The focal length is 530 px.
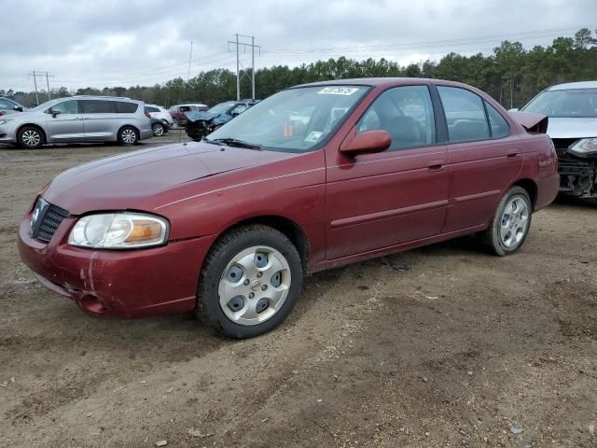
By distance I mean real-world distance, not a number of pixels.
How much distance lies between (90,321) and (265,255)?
128 cm

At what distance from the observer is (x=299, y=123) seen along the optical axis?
388 centimetres

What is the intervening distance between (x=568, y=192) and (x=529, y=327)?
428 cm

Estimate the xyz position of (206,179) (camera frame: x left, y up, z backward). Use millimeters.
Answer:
(525, 253, -3014)

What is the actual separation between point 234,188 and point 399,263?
7.13ft

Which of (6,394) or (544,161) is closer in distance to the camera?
(6,394)

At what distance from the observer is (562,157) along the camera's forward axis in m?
6.99

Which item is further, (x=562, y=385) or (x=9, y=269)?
(x=9, y=269)

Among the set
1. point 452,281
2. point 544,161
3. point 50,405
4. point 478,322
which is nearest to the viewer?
point 50,405

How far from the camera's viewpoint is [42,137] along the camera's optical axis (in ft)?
50.9

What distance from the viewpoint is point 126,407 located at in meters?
2.56

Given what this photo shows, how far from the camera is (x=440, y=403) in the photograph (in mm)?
2592

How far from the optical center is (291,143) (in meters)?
3.67

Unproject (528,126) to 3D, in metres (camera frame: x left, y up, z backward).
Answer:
(-2.29, 0.97, -5.26)

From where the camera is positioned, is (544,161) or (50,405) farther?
(544,161)

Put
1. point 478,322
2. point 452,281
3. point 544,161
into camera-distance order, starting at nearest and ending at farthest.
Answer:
point 478,322, point 452,281, point 544,161

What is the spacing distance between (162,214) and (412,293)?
2088 millimetres

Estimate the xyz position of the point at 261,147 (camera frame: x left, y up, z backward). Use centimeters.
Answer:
(26, 54, -370)

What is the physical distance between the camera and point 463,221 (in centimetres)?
446

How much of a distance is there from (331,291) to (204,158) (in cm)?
142

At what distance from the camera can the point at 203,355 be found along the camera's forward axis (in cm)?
307

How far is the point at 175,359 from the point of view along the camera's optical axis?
3023 millimetres

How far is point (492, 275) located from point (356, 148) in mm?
1849
